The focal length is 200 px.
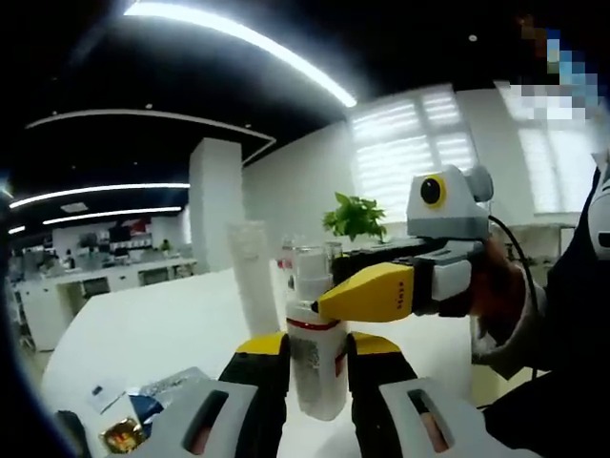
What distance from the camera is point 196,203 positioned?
256.8cm

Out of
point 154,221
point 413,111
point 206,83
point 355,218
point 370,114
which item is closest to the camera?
point 355,218

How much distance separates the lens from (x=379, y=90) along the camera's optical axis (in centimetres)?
212.2

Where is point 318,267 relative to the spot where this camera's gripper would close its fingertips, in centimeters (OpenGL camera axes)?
(0.5, 3.7, 2.2)

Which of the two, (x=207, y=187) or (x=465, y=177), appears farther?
(x=207, y=187)

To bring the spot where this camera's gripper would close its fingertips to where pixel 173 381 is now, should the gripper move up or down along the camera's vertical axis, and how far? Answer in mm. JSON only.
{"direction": "down", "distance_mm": 124}

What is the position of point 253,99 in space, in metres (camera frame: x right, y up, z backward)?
(-0.803, 1.843, -2.069)

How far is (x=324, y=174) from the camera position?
2.850m

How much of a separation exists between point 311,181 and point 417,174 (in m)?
1.569

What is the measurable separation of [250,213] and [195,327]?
12.331 ft

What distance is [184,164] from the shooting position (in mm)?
3157

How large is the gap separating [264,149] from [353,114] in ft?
5.495

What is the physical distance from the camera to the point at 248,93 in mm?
1936

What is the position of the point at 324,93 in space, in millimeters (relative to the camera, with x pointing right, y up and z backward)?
(130, 1953, -2160)

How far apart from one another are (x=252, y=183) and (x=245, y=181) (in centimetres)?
25.7

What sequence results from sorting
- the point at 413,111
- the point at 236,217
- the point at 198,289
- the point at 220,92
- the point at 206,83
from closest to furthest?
the point at 198,289
the point at 206,83
the point at 220,92
the point at 413,111
the point at 236,217

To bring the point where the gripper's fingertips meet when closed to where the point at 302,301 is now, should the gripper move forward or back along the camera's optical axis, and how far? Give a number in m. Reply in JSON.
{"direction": "back", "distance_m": 0.023}

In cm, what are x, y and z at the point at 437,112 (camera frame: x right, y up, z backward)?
(154.6, 162.0, -179.3)

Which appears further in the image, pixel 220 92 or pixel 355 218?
pixel 220 92

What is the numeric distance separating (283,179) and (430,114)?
2506mm

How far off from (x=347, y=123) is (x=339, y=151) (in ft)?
1.488

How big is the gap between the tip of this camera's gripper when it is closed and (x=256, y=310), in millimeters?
123

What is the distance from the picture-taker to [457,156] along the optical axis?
1771mm

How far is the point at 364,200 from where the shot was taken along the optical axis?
1.152 m

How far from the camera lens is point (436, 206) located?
161mm

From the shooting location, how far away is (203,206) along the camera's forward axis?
243.5 centimetres
